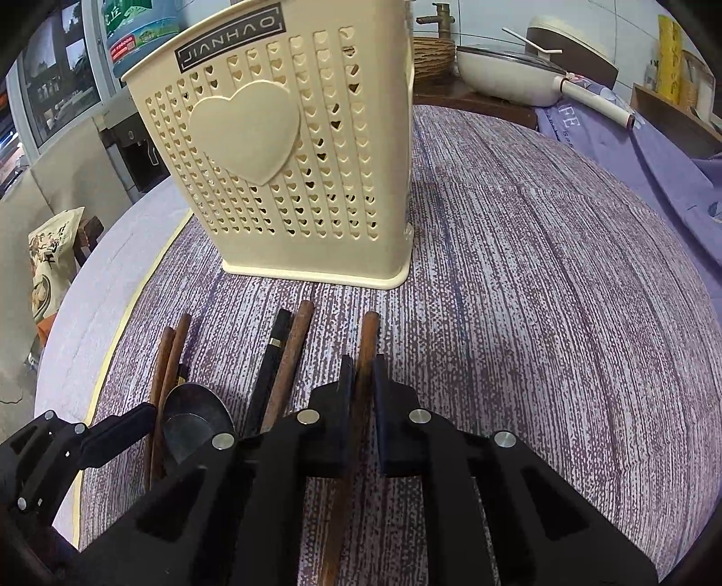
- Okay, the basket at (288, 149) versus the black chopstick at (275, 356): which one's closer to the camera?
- The basket
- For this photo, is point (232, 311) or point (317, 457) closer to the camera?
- Point (317, 457)
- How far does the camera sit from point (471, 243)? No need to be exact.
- Roughly 177 mm
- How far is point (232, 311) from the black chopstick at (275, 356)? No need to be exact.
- Roughly 51 mm
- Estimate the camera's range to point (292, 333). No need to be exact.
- Roughly 141 mm
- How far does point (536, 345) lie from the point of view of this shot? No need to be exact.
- Roughly 125 mm
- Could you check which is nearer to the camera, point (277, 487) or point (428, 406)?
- Point (277, 487)
